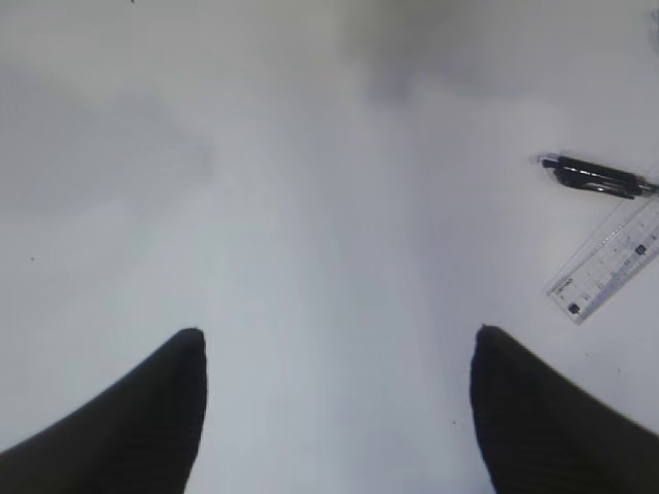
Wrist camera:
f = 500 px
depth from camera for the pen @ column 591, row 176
About 11 inches from the camera.
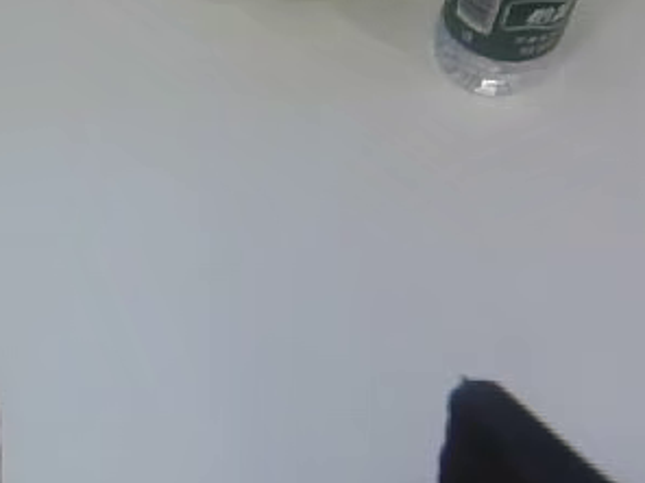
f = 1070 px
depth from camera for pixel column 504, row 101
About 22 inches from the camera.
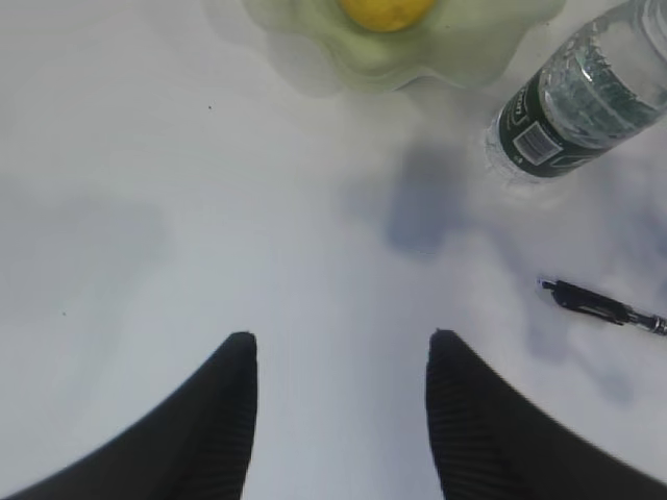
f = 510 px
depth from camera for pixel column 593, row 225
About 14 inches from the camera.
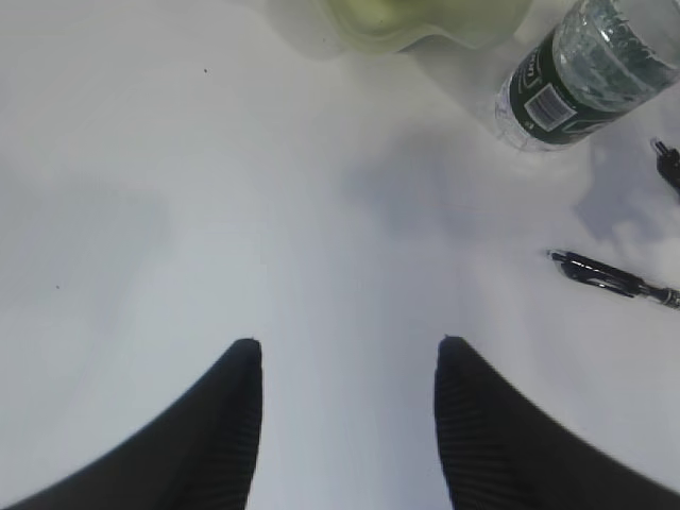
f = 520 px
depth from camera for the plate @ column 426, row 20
About 13 inches from the camera.
